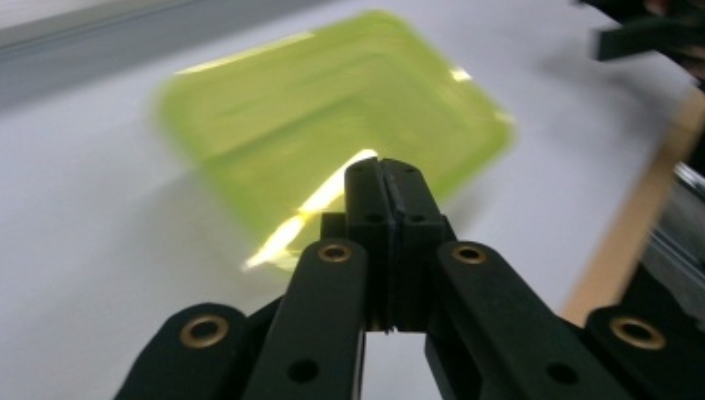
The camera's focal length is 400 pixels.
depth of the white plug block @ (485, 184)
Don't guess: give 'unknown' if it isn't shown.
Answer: unknown
